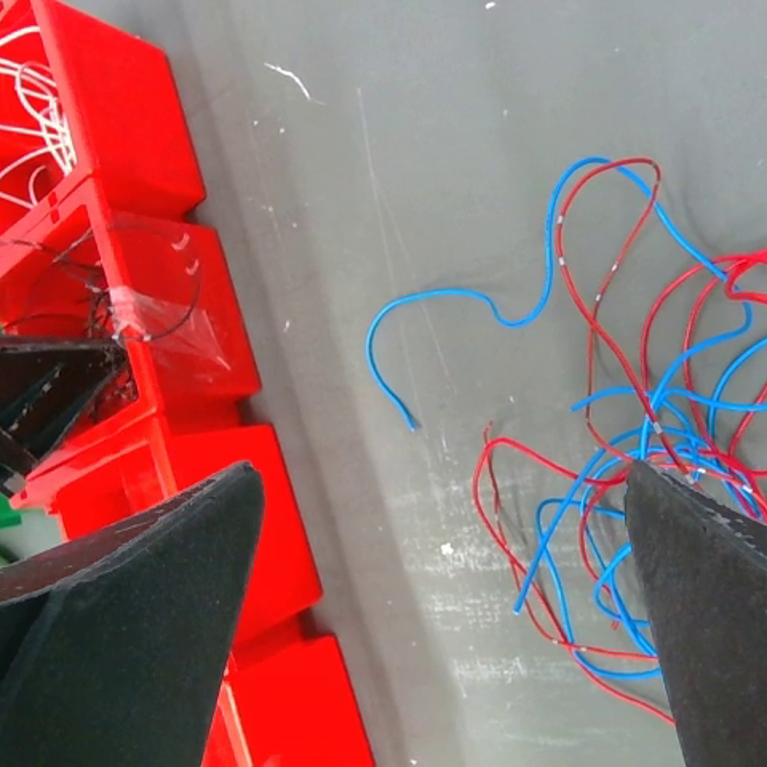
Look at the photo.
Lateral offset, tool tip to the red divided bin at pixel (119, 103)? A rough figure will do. 18 cm to the left
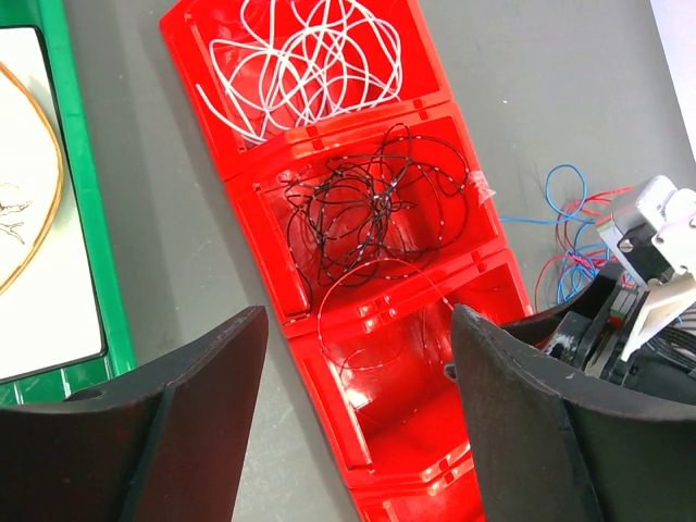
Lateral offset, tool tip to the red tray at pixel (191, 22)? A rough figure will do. 11 cm to the left
